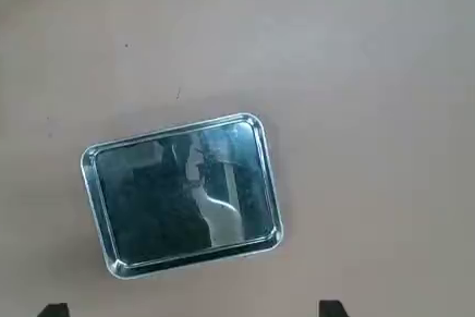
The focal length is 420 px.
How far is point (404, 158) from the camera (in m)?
0.62
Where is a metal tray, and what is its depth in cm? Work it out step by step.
Position in the image: (182, 195)
Edge pixels: (94, 214), (272, 178)
Apparent span = √((272 - 94)² + (214 - 178)²) = 182 px
Actual span ≈ 26.6 cm
Depth = focal length × actual span / apparent span = 420 × 26.6 / 182 = 61.4 cm
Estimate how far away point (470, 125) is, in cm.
61.1
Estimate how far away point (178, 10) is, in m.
0.59
